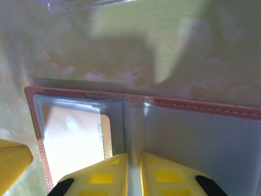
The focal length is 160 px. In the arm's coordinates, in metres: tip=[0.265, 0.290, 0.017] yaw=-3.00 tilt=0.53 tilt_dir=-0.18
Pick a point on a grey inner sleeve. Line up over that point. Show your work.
Grey inner sleeve: pixel (195, 135)
Spot straight below the gripper: (135, 159)
Offset right in the picture ≈ 0.033 m
Offset up in the picture ≈ 0.023 m
Picture right, in the arm's axes = (cos(yaw), sin(yaw)) = (cos(-3.00), sin(-3.00)) = (-0.990, -0.141)
Picture up, in the arm's axes = (-sin(yaw), cos(yaw)) = (0.141, -0.990)
Move = offset right × picture right + offset up × picture up = 0.033 × (-0.990, -0.141) + 0.023 × (0.141, -0.990) = (-0.029, -0.027) m
New position = tip + move = (0.265, 0.290) + (-0.029, -0.027) = (0.236, 0.263) m
Distance to move = √((-0.029)² + (-0.027)²) = 0.040 m
Lined up before the move (within 0.02 m)? 0.040 ≥ 0.02, so no
